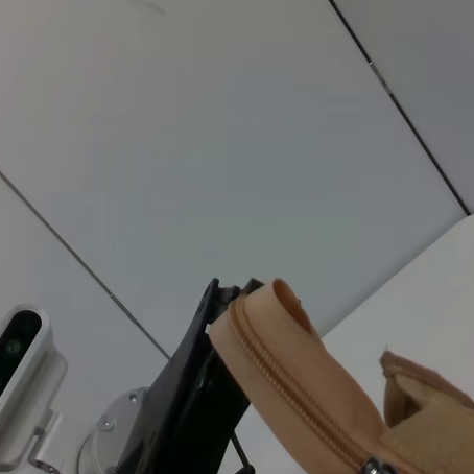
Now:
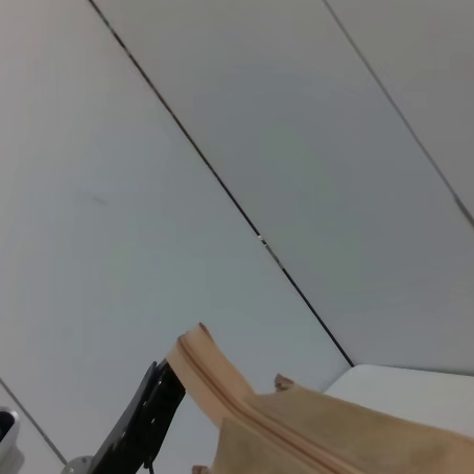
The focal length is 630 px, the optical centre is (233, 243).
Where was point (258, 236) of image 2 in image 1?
[357, 49]
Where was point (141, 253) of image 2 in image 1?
[210, 76]
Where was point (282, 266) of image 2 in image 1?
[387, 89]
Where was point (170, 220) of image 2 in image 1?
[246, 31]
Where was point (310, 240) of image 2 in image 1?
[434, 57]
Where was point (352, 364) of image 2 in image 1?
[468, 212]
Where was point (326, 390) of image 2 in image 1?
[433, 242]
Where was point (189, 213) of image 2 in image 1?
[270, 21]
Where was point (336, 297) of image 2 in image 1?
[461, 132]
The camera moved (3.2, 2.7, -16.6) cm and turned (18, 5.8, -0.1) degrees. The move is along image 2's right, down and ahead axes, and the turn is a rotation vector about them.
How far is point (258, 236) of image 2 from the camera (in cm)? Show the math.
In image 1: (357, 49)
Lens distortion: small
Without the rotation = (357, 49) rotated by (-18, -5.8, 0.1) degrees = (288, 254)
Disparity in x = 288 - 258 = 30 px
Pixels from centre = 288 - 233 = 55 px
Depth = (focal length * move right - pixels from centre * move ahead) / disparity = (630 * 3.2 - 55 * (-16.6)) / 30 = (2016 - (-913)) / 30 = 2929 / 30 = 97.6 cm
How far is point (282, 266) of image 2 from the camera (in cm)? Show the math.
In image 1: (387, 89)
Lens distortion: small
Without the rotation = (387, 89) rotated by (-18, -5.8, 0.1) degrees = (317, 291)
Disparity in x = 317 - 282 = 35 px
Pixels from centre = 317 - 233 = 84 px
Depth = (focal length * move right - pixels from centre * move ahead) / disparity = (630 * 3.2 - 84 * (-16.6)) / 35 = (2016 - (-1394.4)) / 35 = 3410.4 / 35 = 97.4 cm
